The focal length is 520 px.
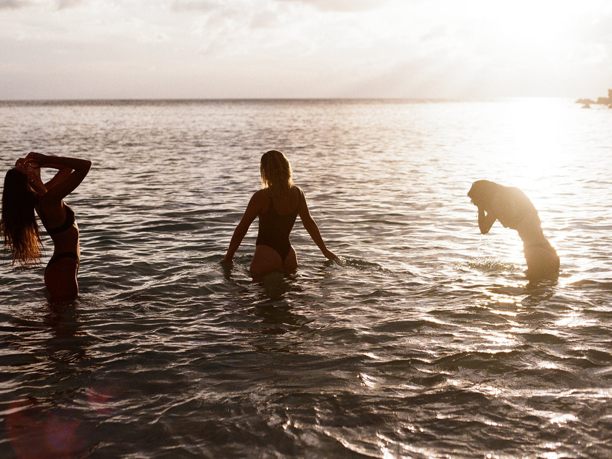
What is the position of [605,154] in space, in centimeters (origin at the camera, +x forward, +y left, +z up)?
(2730, -1550, 388)

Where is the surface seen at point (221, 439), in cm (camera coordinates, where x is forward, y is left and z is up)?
(417, 68, -169)

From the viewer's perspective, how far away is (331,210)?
47.0ft

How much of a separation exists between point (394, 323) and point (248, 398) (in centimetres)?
242

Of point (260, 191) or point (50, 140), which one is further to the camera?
point (50, 140)

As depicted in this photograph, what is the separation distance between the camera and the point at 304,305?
722cm

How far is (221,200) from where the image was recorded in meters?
15.8

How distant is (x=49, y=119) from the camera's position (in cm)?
7554

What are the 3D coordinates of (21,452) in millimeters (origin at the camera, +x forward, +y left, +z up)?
(3971, 2193, -1725)

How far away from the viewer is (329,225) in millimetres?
12516

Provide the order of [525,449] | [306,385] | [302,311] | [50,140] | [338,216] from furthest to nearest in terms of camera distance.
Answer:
[50,140]
[338,216]
[302,311]
[306,385]
[525,449]

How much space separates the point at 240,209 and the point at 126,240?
4165mm

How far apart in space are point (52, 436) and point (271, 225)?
14.8 feet

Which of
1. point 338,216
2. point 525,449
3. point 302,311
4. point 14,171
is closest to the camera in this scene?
point 525,449

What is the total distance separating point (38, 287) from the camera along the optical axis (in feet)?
25.9

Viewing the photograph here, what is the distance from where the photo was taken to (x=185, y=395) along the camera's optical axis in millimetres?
4839

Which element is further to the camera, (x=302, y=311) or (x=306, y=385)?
(x=302, y=311)

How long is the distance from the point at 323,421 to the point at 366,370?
40.3 inches

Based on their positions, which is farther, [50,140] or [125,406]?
[50,140]

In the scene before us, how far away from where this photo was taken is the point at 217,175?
21375 millimetres

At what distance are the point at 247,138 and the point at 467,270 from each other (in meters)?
35.8

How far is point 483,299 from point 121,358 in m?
4.76

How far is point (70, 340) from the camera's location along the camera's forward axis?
597 centimetres
